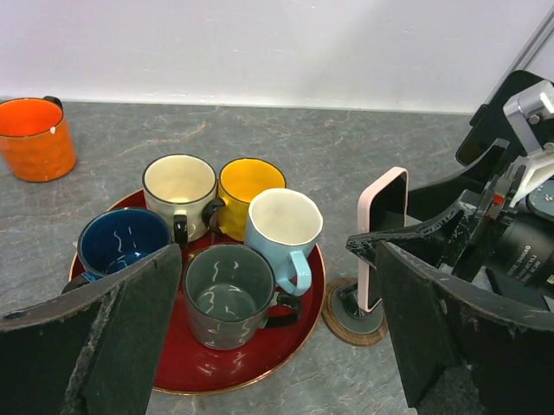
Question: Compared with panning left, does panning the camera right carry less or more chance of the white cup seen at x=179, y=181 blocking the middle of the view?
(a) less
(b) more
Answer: a

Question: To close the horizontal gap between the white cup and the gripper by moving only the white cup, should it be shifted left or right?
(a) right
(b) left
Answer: a

